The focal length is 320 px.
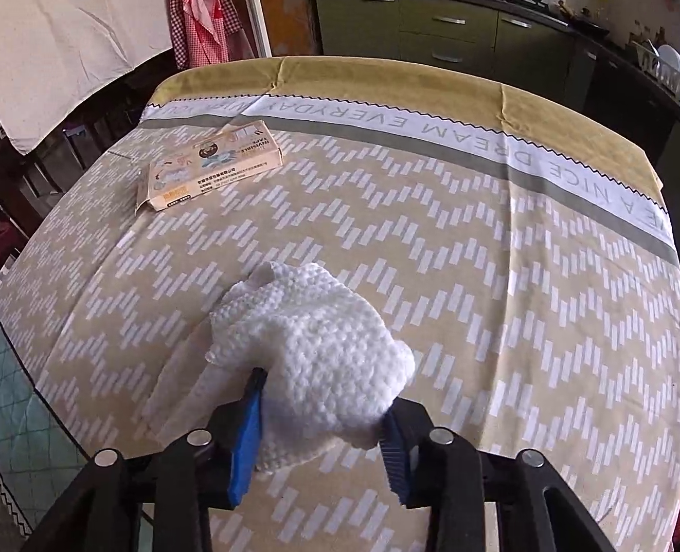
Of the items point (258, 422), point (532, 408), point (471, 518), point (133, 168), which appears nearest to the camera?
point (471, 518)

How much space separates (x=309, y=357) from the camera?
97mm

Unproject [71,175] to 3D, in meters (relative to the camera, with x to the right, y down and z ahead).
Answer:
(-2.044, -0.849, 1.709)

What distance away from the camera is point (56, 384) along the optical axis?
4.96 inches

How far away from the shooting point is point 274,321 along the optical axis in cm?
10.6

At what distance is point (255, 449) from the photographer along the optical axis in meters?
0.083

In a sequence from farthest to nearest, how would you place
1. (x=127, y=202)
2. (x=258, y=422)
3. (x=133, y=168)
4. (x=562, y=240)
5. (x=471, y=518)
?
(x=133, y=168) → (x=127, y=202) → (x=562, y=240) → (x=258, y=422) → (x=471, y=518)

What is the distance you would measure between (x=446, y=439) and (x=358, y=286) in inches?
3.61

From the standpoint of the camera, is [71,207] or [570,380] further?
[71,207]

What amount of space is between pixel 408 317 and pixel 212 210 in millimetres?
141

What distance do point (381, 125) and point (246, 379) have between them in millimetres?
224

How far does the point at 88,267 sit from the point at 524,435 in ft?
0.930

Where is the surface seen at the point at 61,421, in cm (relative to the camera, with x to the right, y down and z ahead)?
(-15.9, 8.1, 11.4)

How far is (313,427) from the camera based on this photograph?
9.1 cm

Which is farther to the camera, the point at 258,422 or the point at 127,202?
the point at 127,202

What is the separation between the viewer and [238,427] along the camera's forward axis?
2.95 inches

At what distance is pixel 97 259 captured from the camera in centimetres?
18.1

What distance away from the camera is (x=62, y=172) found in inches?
64.29

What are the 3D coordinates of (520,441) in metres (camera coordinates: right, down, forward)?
(0.079, 0.068, 0.106)

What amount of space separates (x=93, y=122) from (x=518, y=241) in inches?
96.46

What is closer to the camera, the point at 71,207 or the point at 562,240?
the point at 562,240

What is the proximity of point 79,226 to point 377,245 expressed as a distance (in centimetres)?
25.5

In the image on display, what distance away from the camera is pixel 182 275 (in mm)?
165
